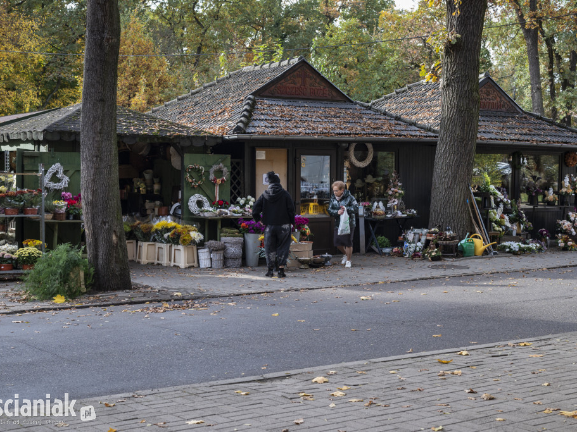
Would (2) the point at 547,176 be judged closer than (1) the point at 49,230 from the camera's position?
No

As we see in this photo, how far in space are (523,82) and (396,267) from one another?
33.2 meters

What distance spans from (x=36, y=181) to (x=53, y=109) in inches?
160

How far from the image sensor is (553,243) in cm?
2229

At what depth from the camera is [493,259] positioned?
18024 millimetres

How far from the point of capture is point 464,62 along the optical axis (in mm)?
18146

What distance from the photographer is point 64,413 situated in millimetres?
5453

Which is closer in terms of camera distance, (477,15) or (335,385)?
(335,385)

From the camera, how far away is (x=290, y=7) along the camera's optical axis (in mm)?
50595

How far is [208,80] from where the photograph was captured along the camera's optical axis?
41.5m

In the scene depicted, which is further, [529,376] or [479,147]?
[479,147]

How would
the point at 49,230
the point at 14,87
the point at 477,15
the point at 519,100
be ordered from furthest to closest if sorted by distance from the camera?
the point at 519,100 > the point at 14,87 > the point at 477,15 > the point at 49,230

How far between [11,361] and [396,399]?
12.3 feet

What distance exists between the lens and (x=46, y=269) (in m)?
11.2

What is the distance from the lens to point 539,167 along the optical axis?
2277 cm

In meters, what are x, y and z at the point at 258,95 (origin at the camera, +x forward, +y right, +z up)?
(19.28, -0.79, 3.15)

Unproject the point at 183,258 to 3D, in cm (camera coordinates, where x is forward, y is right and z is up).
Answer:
(1589, -225, -91)

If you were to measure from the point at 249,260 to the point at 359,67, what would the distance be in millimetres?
29282

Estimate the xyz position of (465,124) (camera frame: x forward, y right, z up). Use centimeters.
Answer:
(1832, 439, 227)

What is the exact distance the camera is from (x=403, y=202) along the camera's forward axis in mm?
20093

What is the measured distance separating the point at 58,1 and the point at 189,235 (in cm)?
3003

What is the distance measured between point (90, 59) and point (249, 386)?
7128mm

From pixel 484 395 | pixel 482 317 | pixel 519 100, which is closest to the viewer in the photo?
pixel 484 395
